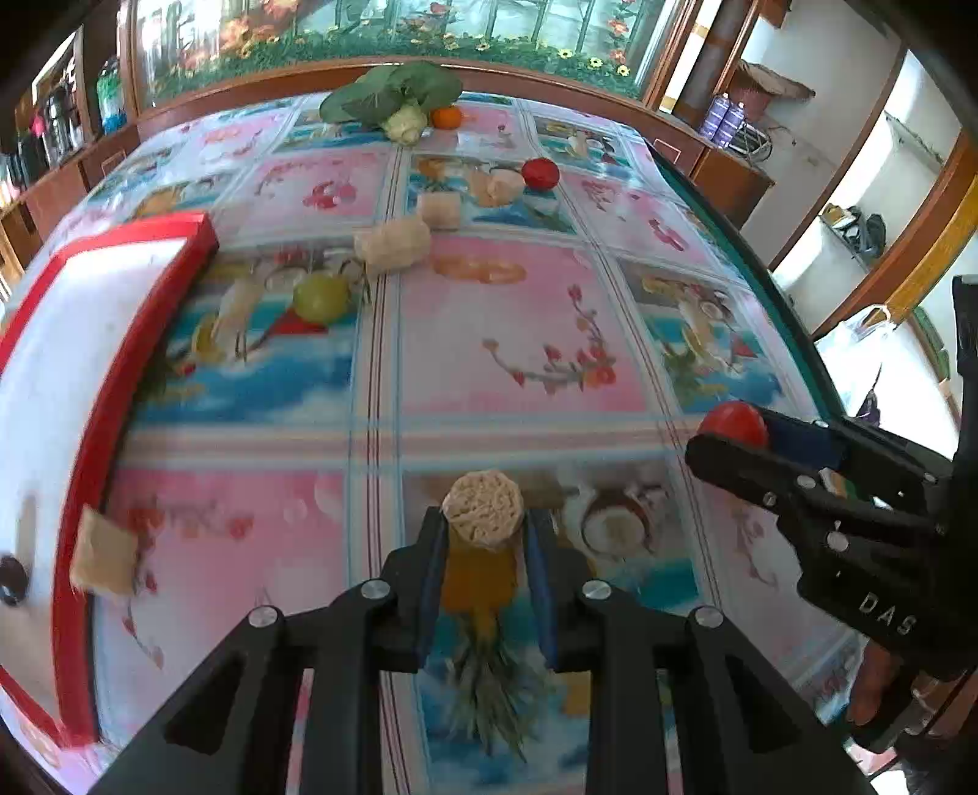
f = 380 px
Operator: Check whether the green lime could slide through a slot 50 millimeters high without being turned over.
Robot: yes
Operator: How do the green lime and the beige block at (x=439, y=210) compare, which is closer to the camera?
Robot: green lime
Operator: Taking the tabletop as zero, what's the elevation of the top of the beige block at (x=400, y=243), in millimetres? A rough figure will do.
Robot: 26
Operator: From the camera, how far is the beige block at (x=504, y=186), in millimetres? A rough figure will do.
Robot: 237
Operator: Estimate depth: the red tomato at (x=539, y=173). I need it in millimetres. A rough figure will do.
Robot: 252
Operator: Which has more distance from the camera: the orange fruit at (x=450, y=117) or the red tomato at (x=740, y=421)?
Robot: orange fruit
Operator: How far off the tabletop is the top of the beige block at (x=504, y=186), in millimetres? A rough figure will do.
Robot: 17
